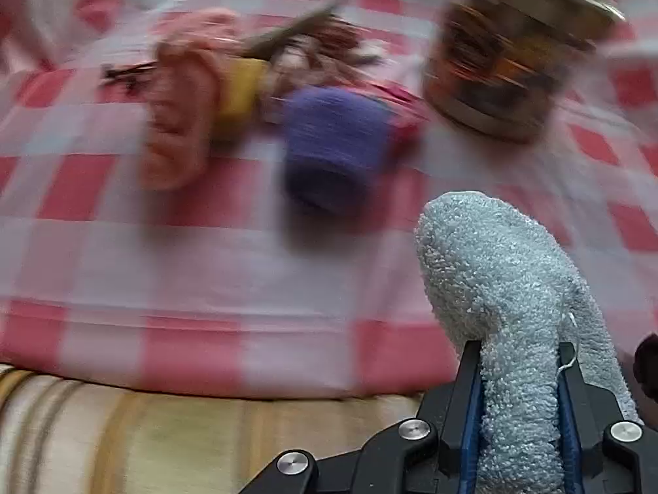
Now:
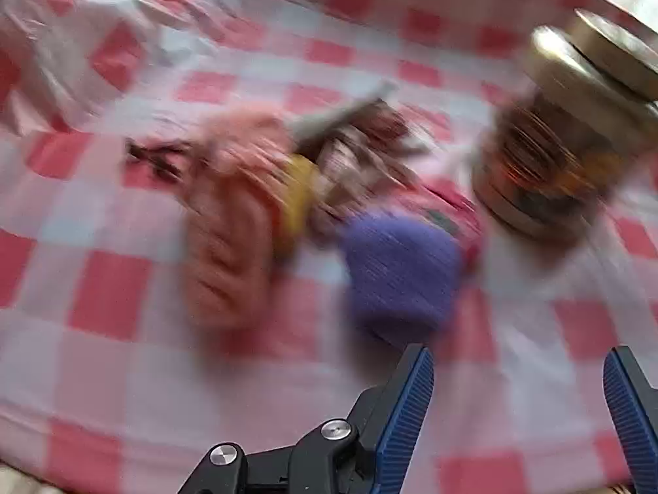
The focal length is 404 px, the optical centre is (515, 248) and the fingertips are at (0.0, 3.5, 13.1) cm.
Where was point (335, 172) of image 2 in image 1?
[284, 67]
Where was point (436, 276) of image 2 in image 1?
[361, 134]
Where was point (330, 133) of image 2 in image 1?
[283, 40]
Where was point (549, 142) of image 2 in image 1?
[486, 30]
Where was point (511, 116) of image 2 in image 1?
[454, 15]
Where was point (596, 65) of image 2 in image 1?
out of view
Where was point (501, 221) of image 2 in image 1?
[450, 118]
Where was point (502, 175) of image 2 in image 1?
[449, 73]
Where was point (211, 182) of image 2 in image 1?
[166, 65]
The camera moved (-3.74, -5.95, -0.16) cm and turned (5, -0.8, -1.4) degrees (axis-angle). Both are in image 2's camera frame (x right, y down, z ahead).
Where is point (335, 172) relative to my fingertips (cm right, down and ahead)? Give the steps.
Same point in image 1: (284, 67)
Lens distortion: too large to triangulate
Depth by eye ≈ 24.1 cm
Right of the camera ≈ -11.7 cm
Down from the camera ≈ -4.9 cm
From the fingertips = (right, down, depth) - fingertips = (-11.7, -4.9, 24.1) - (0.0, 3.5, 13.1) = (-11.7, -8.4, 11.0) cm
Would the fingertips close on that exact spot? no
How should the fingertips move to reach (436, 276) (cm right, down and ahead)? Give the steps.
Same point in image 1: (361, 134)
Lens distortion: too large to triangulate
Depth by eye ≈ 20.7 cm
Right of the camera = (x - centre x) · depth / focal length = (436 - 515) · 20.7 / 404 = -4.0 cm
Down from the camera = (y - centre y) · depth / focal length = (276 - 248) · 20.7 / 404 = 1.4 cm
From the fingertips = (right, down, depth) - fingertips = (-4.0, 1.4, 20.7) - (0.0, 3.5, 13.1) = (-4.0, -2.1, 7.6) cm
Would the fingertips close on that exact spot? no
